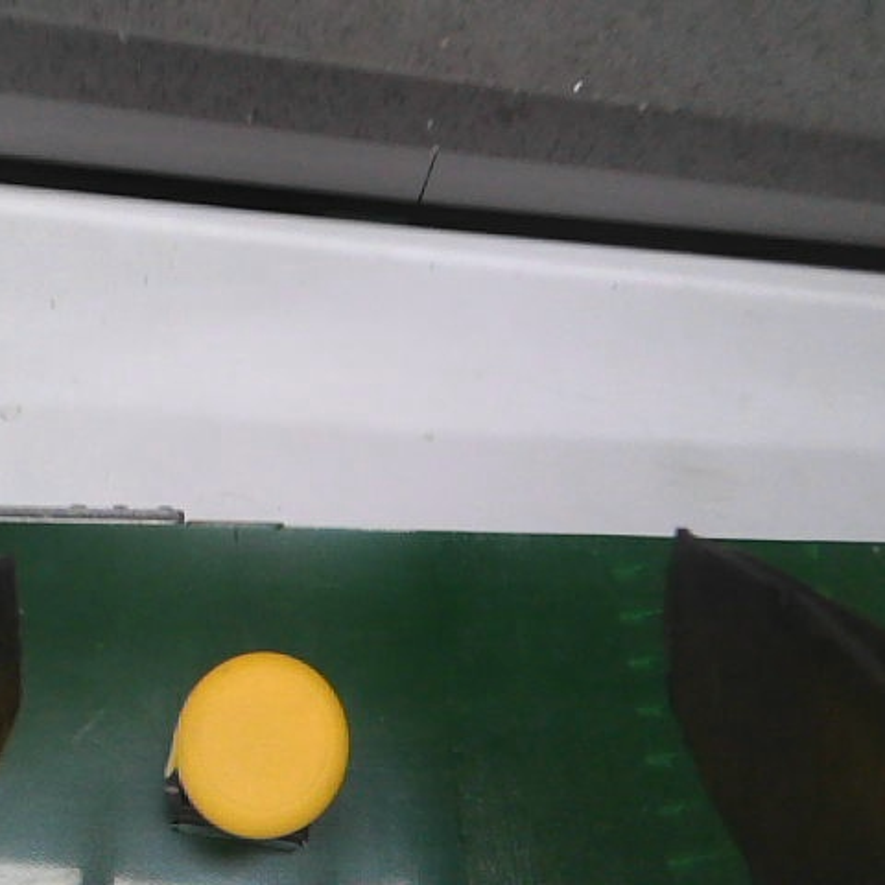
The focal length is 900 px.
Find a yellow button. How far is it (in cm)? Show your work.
Position in the image: (262, 743)
Opposite edges: (239, 839), (283, 655)
Span in pixels = √((283 - 239)² + (839 - 655)²) = 189 px
True span ≈ 4.0 cm
Distance from the camera = focal length · true span / span in pixels = 900 · 4.0 / 189 = 19.0 cm
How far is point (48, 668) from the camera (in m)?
0.266
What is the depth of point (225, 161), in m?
0.427
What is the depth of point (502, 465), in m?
0.398
